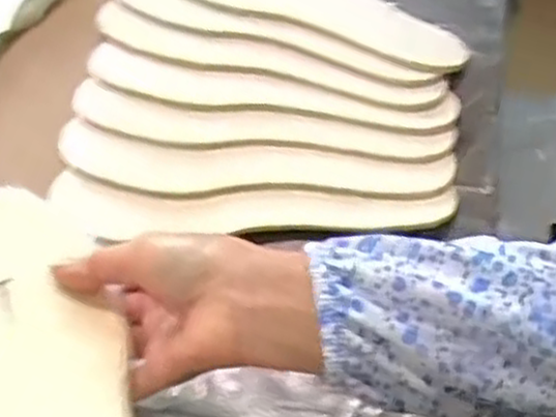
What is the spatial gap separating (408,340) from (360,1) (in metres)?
0.412

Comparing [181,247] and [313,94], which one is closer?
[181,247]

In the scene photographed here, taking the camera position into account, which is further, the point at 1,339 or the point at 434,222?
the point at 434,222

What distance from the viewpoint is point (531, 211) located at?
124.9cm

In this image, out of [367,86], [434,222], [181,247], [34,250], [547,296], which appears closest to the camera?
[547,296]

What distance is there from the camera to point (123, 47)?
635mm

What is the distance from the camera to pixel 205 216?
56.8cm

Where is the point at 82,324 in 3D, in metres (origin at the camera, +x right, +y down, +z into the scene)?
(-0.093, 0.056, 0.392)

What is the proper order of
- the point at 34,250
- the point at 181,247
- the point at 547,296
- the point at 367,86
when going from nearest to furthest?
the point at 547,296 → the point at 181,247 → the point at 34,250 → the point at 367,86

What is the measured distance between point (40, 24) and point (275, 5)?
19.3 centimetres

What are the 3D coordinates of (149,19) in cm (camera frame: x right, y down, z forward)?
(-10.1, -15.0, 65.4)

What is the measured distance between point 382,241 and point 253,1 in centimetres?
35.1

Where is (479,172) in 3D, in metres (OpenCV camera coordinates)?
(0.149, -0.027, 0.590)

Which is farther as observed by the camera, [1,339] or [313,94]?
[313,94]

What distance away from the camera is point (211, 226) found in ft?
1.869

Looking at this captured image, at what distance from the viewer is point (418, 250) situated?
1.180 feet

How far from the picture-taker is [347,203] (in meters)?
0.561

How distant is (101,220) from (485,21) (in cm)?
35.1

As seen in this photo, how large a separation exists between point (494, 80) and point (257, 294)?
36.3 centimetres

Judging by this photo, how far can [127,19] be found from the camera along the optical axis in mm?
653

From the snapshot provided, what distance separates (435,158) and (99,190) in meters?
0.239

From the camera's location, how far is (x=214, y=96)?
605 millimetres

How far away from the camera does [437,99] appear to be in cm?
60.5
